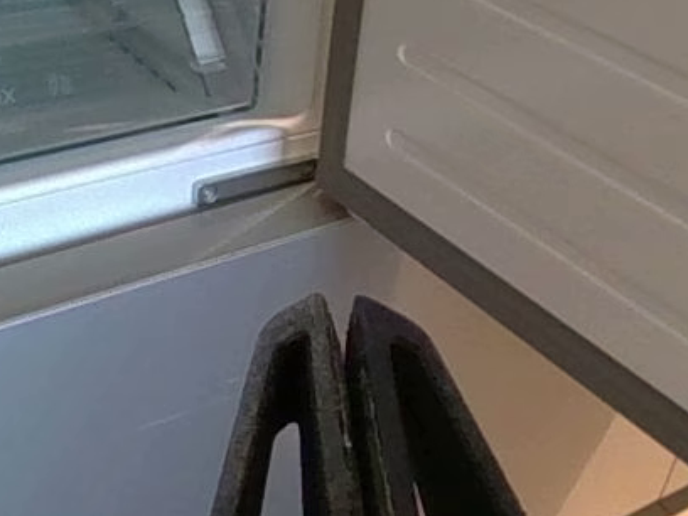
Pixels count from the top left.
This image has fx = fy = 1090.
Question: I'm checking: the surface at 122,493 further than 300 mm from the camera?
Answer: yes

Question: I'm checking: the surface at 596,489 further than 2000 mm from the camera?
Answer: no

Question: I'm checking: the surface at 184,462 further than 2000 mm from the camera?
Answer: no

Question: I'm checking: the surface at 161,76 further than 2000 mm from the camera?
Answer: no

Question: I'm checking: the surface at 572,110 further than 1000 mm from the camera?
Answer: no

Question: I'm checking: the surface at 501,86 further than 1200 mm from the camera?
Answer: no

